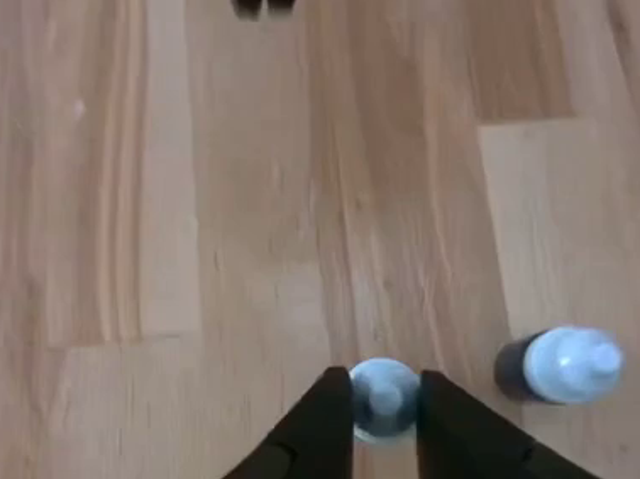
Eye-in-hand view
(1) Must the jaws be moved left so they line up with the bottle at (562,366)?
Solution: No
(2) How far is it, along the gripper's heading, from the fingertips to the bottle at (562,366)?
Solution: Roughly 0.009 metres
